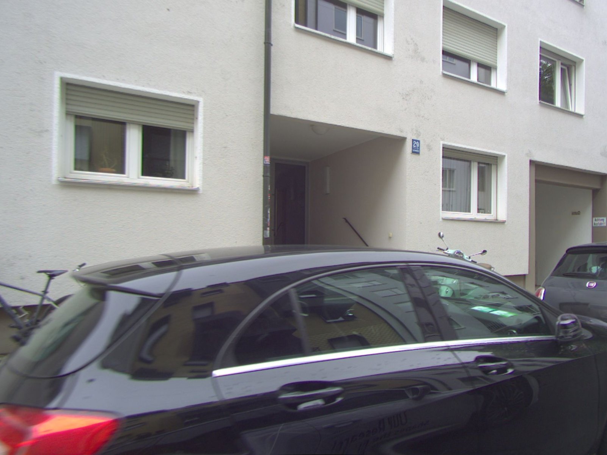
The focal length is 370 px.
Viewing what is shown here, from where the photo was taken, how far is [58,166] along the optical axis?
15.6 ft

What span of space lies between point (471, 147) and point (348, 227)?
10.2 ft

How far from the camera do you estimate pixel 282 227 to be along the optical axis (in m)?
12.3

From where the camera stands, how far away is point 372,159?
7755mm

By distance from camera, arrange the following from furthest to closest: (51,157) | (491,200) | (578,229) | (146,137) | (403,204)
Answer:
(578,229), (491,200), (146,137), (403,204), (51,157)

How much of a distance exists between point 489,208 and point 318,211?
4.17 meters

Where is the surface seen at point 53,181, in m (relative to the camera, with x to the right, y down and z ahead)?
(-2.94, -0.52, 4.59)

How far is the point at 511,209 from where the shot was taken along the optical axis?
8288mm

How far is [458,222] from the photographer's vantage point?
297 inches

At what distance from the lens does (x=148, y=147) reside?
7774 mm

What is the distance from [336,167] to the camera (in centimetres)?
906

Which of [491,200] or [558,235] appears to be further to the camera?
[558,235]

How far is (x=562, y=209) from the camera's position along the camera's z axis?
1132 cm

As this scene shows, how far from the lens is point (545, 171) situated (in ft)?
30.5

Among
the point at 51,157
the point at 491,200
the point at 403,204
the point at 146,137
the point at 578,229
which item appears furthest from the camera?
the point at 578,229

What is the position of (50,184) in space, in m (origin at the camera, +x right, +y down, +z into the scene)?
(-2.95, -0.48, 4.55)

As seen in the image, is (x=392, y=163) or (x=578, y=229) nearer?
(x=392, y=163)

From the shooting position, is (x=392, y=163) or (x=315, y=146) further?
(x=315, y=146)

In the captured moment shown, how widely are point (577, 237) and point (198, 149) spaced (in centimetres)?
1134

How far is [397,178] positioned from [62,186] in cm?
524

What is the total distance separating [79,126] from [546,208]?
41.9 feet

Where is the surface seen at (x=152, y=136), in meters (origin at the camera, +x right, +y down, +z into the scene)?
(-3.05, -1.78, 7.80)

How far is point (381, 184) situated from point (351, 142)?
160cm
